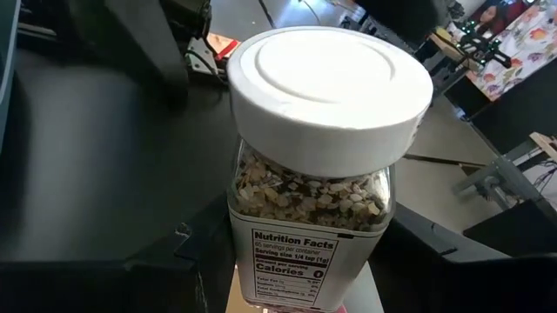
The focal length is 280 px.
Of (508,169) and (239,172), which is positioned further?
(508,169)

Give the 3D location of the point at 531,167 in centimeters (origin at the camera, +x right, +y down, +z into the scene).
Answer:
(248.6, 13.4, 275.1)

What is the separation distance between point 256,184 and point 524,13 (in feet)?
17.820

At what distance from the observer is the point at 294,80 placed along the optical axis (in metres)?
0.059

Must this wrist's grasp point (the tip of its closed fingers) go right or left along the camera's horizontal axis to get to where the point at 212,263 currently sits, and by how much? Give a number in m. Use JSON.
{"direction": "left", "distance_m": 0.026}

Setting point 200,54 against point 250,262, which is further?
point 200,54

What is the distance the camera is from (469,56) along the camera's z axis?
346.5 cm

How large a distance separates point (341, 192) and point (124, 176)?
34.9 cm

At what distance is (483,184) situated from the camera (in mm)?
2778

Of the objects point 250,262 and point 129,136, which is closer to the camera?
point 250,262

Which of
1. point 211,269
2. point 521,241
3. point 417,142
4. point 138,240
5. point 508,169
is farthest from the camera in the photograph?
point 417,142

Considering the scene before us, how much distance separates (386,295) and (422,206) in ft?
8.526

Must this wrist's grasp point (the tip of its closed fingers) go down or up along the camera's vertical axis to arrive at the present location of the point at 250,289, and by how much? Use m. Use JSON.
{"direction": "down", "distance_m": 0.029}

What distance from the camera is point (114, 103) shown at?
1.340 feet

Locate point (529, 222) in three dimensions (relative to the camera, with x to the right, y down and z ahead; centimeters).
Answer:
(183.2, 49.8, 204.1)

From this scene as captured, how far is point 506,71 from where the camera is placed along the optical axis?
4.078 m

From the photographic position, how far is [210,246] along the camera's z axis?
0.066 meters

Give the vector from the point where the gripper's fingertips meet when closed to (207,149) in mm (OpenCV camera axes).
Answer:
(-119, -26, 333)

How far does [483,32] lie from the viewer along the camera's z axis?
12.735 feet

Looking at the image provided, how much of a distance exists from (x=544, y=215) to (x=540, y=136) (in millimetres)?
707

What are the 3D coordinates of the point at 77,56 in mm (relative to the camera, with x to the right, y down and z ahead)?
(-304, -147, 426)

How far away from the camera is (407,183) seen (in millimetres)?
2482

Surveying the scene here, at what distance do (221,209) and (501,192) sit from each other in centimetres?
346.7

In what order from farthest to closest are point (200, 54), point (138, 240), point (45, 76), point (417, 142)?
point (417, 142) > point (200, 54) > point (45, 76) > point (138, 240)

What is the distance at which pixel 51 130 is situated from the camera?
1.109 feet

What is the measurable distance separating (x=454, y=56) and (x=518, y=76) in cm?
155.1

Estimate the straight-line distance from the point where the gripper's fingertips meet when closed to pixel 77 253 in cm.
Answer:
27.7
